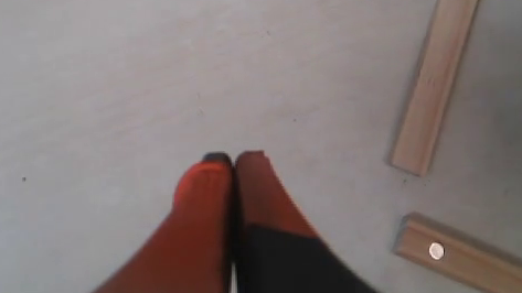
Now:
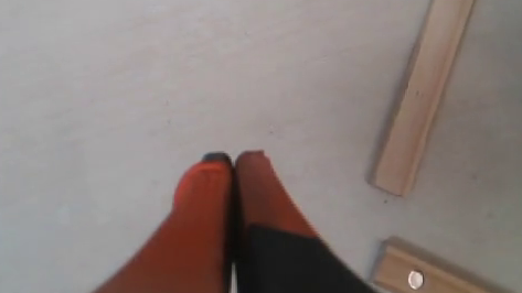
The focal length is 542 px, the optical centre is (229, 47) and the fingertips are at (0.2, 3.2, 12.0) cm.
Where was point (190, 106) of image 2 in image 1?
[218, 98]
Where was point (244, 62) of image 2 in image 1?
[266, 57]
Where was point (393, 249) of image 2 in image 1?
[414, 223]
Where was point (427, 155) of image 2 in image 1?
[442, 137]
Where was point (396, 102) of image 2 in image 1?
[410, 89]
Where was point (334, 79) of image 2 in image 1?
[351, 70]
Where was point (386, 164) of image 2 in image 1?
[403, 146]
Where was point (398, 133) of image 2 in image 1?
[413, 118]
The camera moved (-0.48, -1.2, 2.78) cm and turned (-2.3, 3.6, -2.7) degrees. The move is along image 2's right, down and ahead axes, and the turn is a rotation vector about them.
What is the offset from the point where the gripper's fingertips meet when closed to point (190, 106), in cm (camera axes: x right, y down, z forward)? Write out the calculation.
Same point in image 1: (218, 98)
Lens distortion: small
Corrected for the turn = (218, 98) rotated by (2.3, -3.6, 2.7) degrees = (182, 75)
Parallax in y = 75 - 106 = -31 px
Pixels from centre = 75 - 47 = 28 px
Depth = (focal length × move down - pixels from centre × move ahead) / parallax = (542 × (-1.2) - 28 × 2.78) / (-31) = (-650.4 - 77.84) / (-31) = -728.24 / (-31) = 23.5 cm
Right of the camera = (x - centre x) × depth / focal length = (190 - 229) × 23.5 / 542 = -1.7 cm
Down from the camera = (y - centre y) × depth / focal length = (106 - 47) × 23.5 / 542 = 2.6 cm
From the fingertips = (right, down, depth) - fingertips = (-1.7, 2.6, 23.5) - (0.2, 3.2, 12.0) = (-1.9, -0.6, 11.5) cm
Between the fingers? no
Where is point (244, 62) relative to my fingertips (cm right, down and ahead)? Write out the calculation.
Same point in image 1: (266, 57)
Lens distortion: small
Corrected for the turn = (266, 57) rotated by (2.3, -3.6, 2.7) degrees = (232, 36)
Parallax in y = 36 - 62 = -26 px
Pixels from centre = 36 - 47 = -11 px
Depth = (focal length × move down - pixels from centre × move ahead) / parallax = (542 × (-1.2) - (-11) × 2.78) / (-26) = (-650.4 - (-30.58)) / (-26) = -619.82 / (-26) = 23.8 cm
Right of the camera = (x - centre x) × depth / focal length = (244 - 229) × 23.8 / 542 = 0.7 cm
Down from the camera = (y - centre y) × depth / focal length = (62 - 47) × 23.8 / 542 = 0.7 cm
From the fingertips = (right, down, depth) - fingertips = (0.7, 0.7, 23.8) - (0.2, 3.2, 12.0) = (0.5, -2.5, 11.8) cm
Between the fingers? no
